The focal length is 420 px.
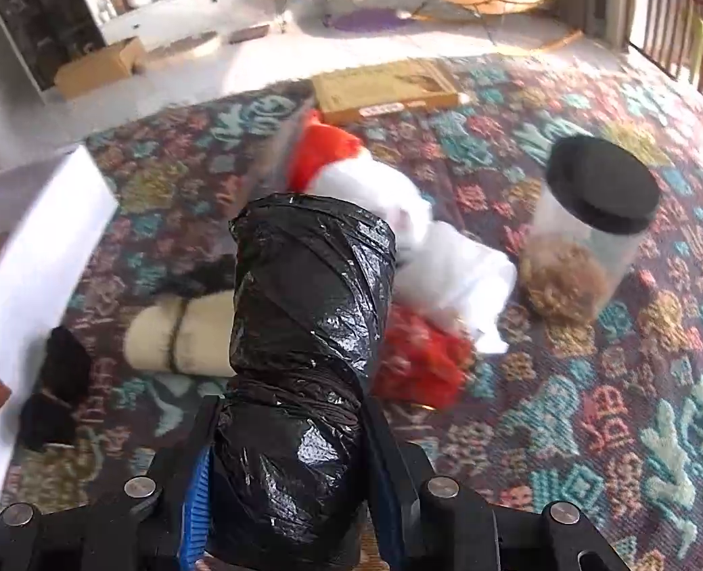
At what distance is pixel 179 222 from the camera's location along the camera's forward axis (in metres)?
0.402

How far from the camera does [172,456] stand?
8.3cm

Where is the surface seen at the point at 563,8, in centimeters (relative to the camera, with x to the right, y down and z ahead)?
(136.5, -166.4, 189.6)

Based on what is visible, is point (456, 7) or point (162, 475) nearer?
point (162, 475)

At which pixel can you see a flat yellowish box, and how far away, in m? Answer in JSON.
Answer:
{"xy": [387, 89], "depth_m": 0.490}

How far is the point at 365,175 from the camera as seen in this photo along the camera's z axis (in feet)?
0.850

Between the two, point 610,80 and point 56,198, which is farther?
point 610,80

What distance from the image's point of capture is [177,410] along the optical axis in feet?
0.904

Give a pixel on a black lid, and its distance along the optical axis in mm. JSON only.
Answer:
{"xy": [604, 180], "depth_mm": 210}

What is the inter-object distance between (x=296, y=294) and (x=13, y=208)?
1.819 ft

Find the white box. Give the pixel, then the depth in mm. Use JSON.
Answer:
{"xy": [49, 252], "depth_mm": 337}

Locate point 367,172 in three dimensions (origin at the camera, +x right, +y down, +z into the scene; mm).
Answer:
(11, -71, 260)

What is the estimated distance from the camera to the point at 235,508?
0.282ft

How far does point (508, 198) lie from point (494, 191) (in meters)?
0.016

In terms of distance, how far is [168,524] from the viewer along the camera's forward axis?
6.2 centimetres

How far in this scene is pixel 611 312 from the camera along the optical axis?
0.286 metres

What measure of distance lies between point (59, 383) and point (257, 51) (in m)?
2.253

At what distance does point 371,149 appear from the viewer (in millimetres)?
438

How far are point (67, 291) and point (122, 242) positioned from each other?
0.266 feet

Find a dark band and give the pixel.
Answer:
(177,343)

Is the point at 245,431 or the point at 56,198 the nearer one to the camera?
the point at 245,431
